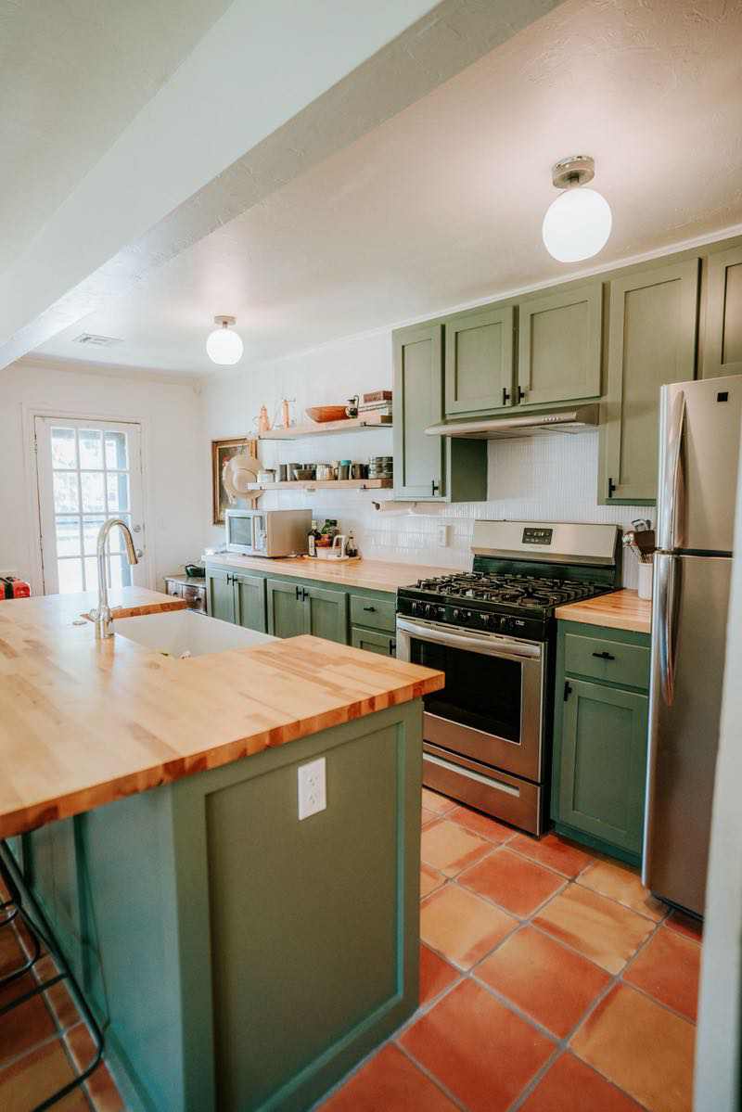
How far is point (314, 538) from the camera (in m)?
4.340
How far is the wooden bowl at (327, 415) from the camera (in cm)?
396.3
